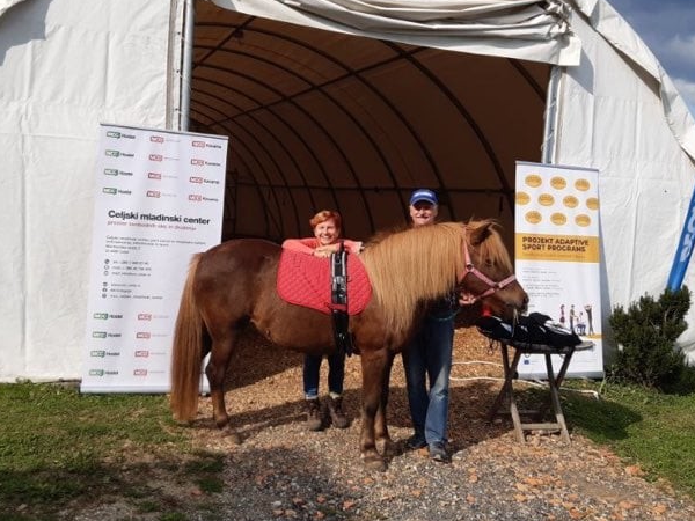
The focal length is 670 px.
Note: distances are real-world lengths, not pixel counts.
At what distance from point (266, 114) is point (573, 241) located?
782 centimetres

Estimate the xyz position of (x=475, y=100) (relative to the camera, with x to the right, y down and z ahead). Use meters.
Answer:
(1.73, -2.18, 9.08)

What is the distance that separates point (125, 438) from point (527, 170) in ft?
15.0

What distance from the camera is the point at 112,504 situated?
3620 millimetres

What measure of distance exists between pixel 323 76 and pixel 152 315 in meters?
5.73

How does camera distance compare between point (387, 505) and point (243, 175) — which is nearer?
point (387, 505)

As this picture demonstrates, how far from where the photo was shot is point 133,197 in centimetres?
555

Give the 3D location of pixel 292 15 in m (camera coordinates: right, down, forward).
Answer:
(-0.51, -2.29, 6.13)

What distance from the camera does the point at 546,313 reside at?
6.86 meters

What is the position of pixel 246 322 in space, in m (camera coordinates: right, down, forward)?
(-0.76, 0.46, 4.95)

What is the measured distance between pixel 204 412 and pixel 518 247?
3.48 metres

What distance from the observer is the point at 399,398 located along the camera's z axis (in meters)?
6.12

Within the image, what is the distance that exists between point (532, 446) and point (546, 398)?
0.86 meters

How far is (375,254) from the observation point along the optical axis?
4572mm

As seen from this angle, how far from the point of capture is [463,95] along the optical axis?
9095mm

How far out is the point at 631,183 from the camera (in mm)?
7662

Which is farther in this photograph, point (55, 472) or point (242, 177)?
point (242, 177)

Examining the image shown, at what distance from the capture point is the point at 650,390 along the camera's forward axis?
713 cm

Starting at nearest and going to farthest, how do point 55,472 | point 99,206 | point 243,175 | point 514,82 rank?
point 55,472
point 99,206
point 514,82
point 243,175

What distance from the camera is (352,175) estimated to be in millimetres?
12358

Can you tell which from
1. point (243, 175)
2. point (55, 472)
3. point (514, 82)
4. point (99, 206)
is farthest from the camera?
point (243, 175)

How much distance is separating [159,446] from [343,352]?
56.2 inches
